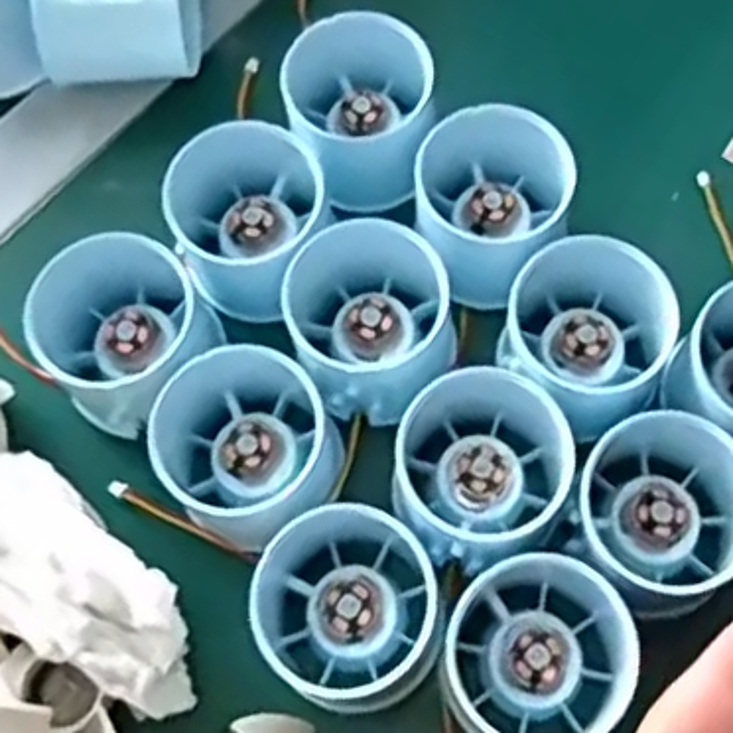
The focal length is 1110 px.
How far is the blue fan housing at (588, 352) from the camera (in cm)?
36.1
